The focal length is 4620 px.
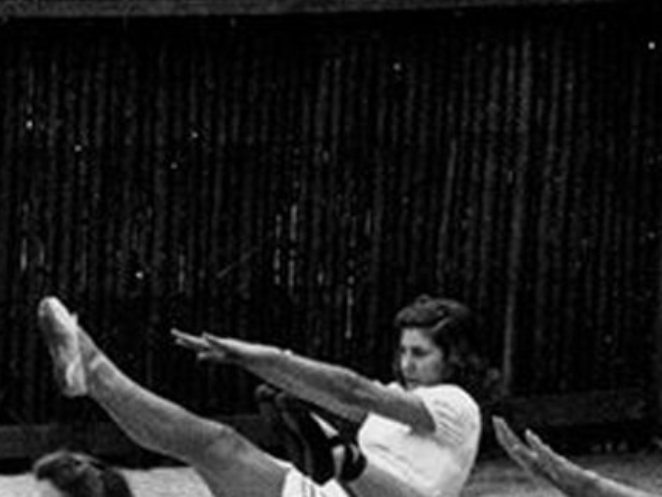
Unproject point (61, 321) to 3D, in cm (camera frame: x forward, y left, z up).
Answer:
(927, 54, -15)

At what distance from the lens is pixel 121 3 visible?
12.0m

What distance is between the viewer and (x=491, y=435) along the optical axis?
13069 mm

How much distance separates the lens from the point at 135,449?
12.5 metres

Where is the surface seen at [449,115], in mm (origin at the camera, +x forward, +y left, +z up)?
(12560, -321, 361)

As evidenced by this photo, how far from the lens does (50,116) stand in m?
12.0

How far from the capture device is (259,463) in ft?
31.4

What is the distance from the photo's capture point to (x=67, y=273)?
477 inches

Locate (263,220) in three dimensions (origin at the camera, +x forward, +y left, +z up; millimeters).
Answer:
(12348, 180, 74)

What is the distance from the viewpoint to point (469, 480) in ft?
41.1

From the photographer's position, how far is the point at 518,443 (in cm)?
820

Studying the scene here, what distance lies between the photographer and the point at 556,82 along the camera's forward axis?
12.8 m
